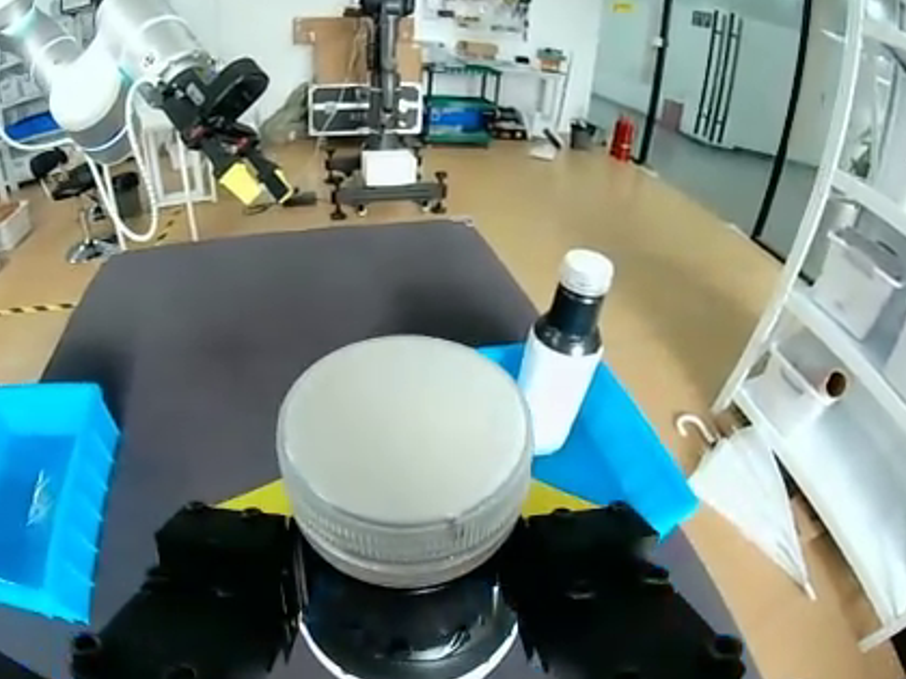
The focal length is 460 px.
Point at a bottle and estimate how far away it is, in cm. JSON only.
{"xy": [555, 371], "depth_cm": 36.0}
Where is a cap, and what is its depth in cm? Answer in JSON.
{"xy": [585, 270], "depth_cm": 32.2}
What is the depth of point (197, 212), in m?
2.607
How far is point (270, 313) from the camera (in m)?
0.581
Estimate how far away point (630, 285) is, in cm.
215.0
